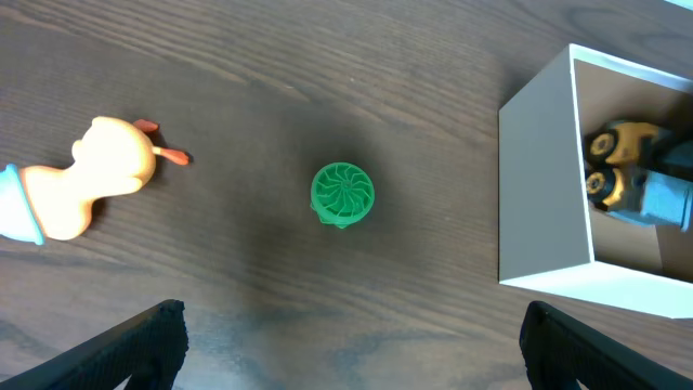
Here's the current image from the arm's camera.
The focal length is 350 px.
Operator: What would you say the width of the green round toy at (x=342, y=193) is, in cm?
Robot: I'd estimate 5.1 cm.
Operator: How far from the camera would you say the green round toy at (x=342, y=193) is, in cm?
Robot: Roughly 28.1 cm.
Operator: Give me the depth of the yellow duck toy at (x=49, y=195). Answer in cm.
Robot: The yellow duck toy at (x=49, y=195) sits about 22.6 cm away.
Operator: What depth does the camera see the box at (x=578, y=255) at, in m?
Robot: Around 0.236 m.
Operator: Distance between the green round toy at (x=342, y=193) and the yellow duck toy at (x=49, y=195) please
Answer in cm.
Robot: I get 19.8 cm.
